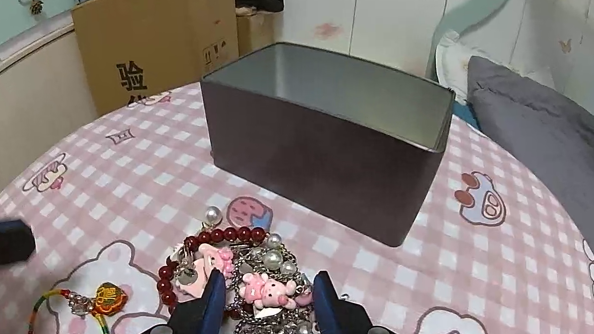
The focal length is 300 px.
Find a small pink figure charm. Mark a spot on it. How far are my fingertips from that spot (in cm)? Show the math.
Where the fingertips would meet: pixel (270, 286), depth ≈ 12.9 cm
Small pink figure charm: pixel (267, 294), depth ≈ 12.2 cm
Ahead = object depth - fingertip depth = 12.2 - 12.9 = -0.7 cm
Right of the fingertips ≈ -0.1 cm
Down from the fingertips ≈ 0.1 cm
Straight-line distance = √(ahead² + right² + down²) = √((-0.7)² + (-0.1)² + 0.1²) = 0.7 cm
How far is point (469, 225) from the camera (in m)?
0.165
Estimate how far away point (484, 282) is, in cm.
13.5
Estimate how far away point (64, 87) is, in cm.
73.7
